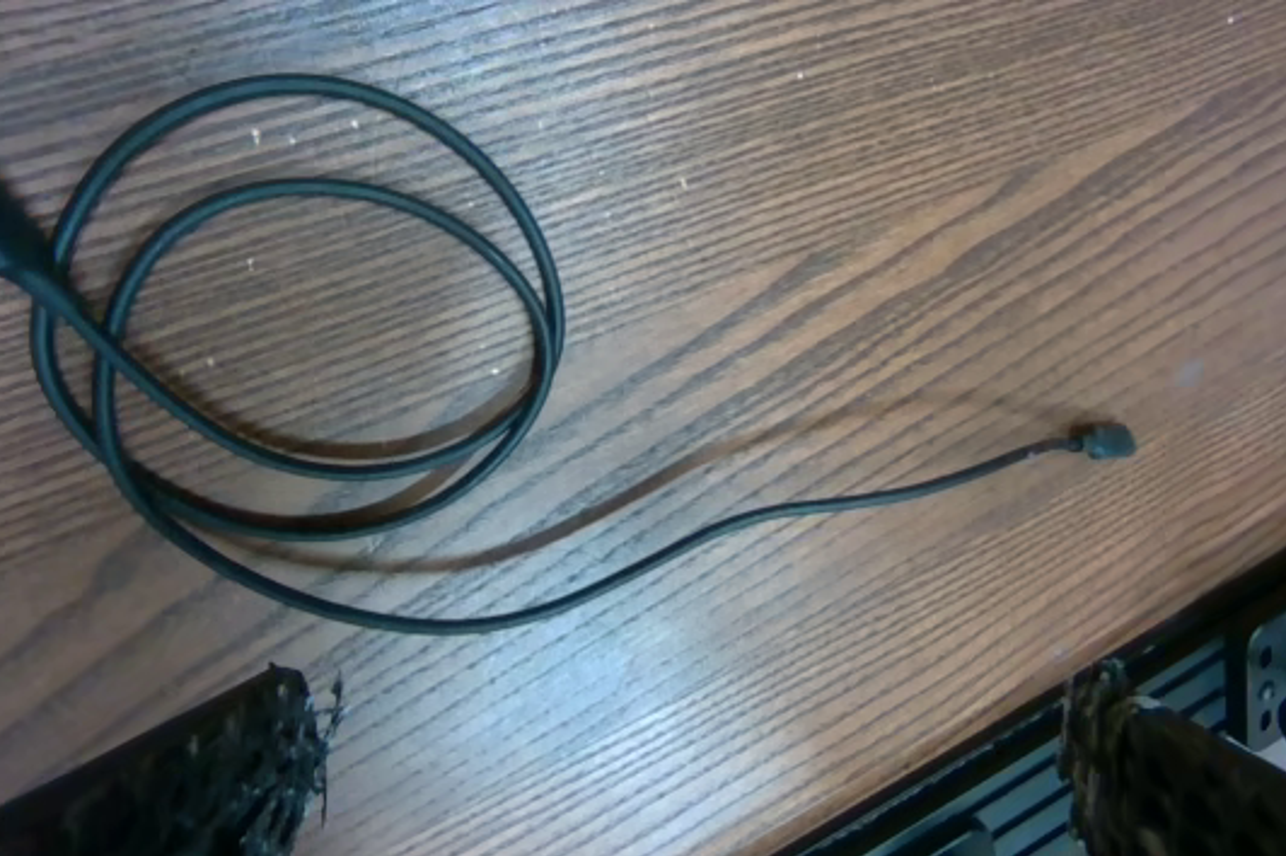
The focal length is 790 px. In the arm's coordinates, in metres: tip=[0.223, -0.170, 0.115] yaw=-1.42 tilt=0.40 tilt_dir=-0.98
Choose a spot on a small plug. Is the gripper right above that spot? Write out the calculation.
Small plug: at (1105, 438)
Spot straight below the gripper: (531, 435)
Offset right in the image ≈ 0.202 m
Offset up in the image ≈ -0.020 m
Image right, in the arm's axes = (cos(yaw), sin(yaw)) = (cos(-1.42), sin(-1.42)) = (0.150, -0.989)
Image up, in the arm's axes = (-sin(yaw), cos(yaw)) = (0.989, 0.150)
Move = offset right * image right + offset up * image up = 0.202 * (0.150, -0.989) + (-0.020) * (0.989, 0.150) = (0.011, -0.203) m
New position = tip + move = (0.223, -0.170) + (0.011, -0.203) = (0.234, -0.373) m
Distance to move = sqrt(0.011^2 + (-0.203)^2) = 0.203 m
Lined up (within 0.02 m)? 0.203 >= 0.02, so no
